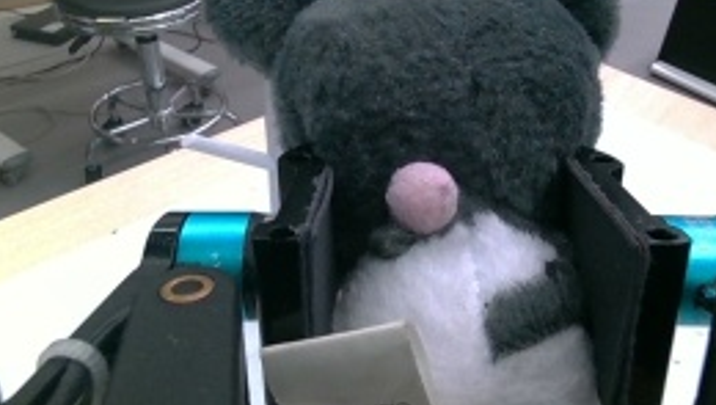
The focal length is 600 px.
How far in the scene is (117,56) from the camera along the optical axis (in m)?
1.863

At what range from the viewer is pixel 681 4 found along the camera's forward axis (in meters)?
1.908

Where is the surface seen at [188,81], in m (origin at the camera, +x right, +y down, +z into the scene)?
(-0.459, -0.332, 1.634)

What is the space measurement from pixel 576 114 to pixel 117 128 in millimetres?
1462

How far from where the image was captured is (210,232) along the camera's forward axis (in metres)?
0.085

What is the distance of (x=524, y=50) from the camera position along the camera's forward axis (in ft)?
0.273

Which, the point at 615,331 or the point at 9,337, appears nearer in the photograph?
the point at 615,331

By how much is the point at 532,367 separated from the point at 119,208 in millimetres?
372

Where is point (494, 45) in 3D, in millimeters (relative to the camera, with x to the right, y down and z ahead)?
(19, -22, 82)

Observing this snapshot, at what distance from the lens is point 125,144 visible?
1.461 meters

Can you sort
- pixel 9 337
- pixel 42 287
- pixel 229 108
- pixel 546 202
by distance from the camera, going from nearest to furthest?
pixel 546 202, pixel 9 337, pixel 42 287, pixel 229 108

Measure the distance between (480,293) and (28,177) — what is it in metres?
1.520

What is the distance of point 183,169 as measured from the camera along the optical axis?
437 mm

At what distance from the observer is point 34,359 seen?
0.298 metres

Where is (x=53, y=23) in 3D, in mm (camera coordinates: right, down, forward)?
(-983, -581, 1939)

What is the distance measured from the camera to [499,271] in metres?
0.078

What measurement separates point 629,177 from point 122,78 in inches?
64.42

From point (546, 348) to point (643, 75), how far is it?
2.284 m

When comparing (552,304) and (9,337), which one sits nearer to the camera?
(552,304)

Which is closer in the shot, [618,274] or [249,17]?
[618,274]

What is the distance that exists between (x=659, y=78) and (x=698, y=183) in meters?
1.864

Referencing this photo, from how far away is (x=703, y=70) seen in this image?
1926 millimetres

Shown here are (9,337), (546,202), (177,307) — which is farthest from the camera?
(9,337)
